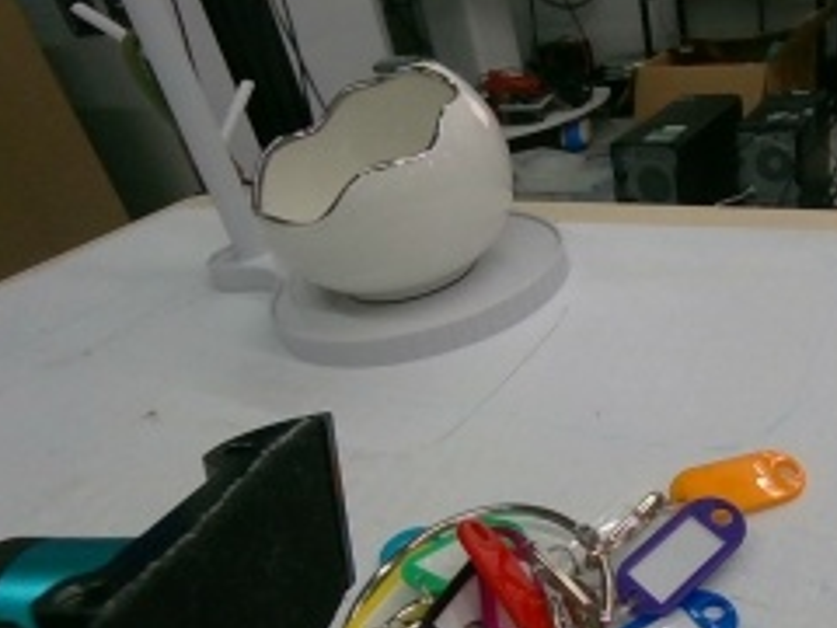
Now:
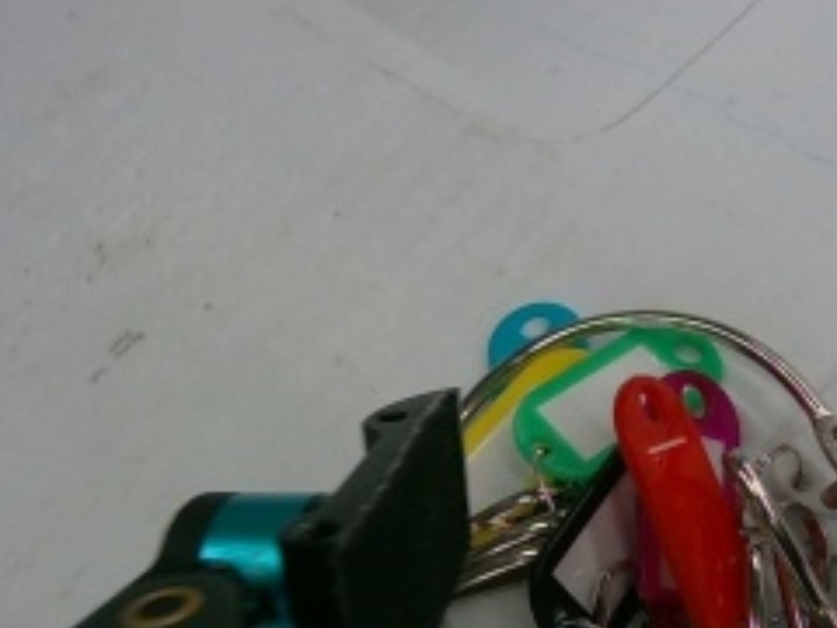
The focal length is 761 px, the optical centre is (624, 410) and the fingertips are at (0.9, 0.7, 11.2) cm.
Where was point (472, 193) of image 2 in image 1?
[357, 487]
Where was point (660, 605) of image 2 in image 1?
out of view
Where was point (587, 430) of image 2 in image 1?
[446, 566]
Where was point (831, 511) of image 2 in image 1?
[591, 570]
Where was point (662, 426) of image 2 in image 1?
[488, 542]
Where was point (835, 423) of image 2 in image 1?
[583, 527]
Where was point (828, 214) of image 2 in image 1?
[575, 451]
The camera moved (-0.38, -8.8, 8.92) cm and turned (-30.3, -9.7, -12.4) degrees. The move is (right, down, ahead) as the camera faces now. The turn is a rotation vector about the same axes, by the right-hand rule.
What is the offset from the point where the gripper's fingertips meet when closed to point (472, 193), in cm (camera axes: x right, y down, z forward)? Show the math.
In image 1: (357, 487)
Lens distortion: small
With the camera's turn undone = (357, 487) rotated by (30.3, 9.7, 12.4) degrees = (511, 19)
Shift in y = 19 − 193 = -174 px
Pixels from centre = 19 − 410 = -391 px
Depth = (focal length × move down − pixels from centre × move ahead) ÷ shift = (761 × (-8.8) − (-391) × 8.92) ÷ (-174) = (-6696.8 − (-3487.72)) ÷ (-174) = -3209.08 ÷ (-174) = 18.4 cm
Right of the camera = (x − centre x) × depth ÷ focal length = (472 − 624) × 18.4 ÷ 761 = -3.7 cm
Down from the camera = (y − centre y) × depth ÷ focal length = (193 − 410) × 18.4 ÷ 761 = -5.2 cm
From the fingertips = (right, down, depth) − fingertips = (-3.7, -5.2, 18.4) − (0.9, 0.7, 11.2) = (-4.6, -5.9, 7.2) cm
Between the fingers? no
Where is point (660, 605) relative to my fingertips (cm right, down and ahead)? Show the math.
In image 1: out of view, so can't triangulate
Depth ≈ 12.3 cm
Right of the camera = (x − centre x) × depth ÷ focal length = (660 − 624) × 12.3 ÷ 761 = 0.6 cm
Down from the camera = (y − centre y) × depth ÷ focal length = (605 − 410) × 12.3 ÷ 761 = 3.2 cm
From the fingertips = (right, down, depth) − fingertips = (0.6, 3.2, 12.3) − (0.9, 0.7, 11.2) = (-0.3, 2.5, 1.1) cm
Between the fingers? no
